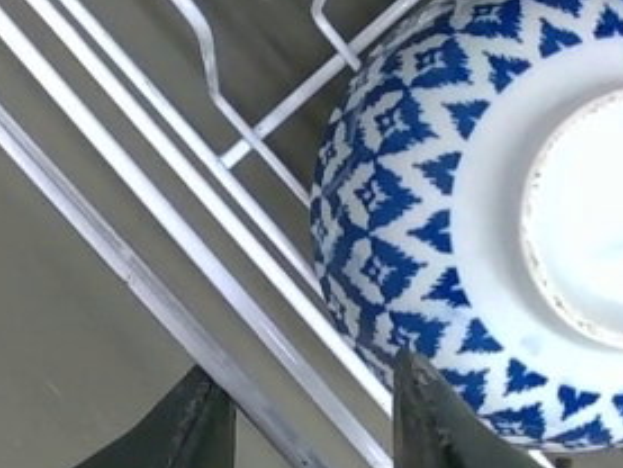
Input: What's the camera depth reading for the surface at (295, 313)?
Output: Estimated at 9.4 inches.
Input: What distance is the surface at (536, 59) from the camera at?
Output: Maybe 6.5 inches.
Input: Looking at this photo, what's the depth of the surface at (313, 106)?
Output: 9.3 inches.
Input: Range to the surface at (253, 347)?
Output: About 9.5 inches from the camera.
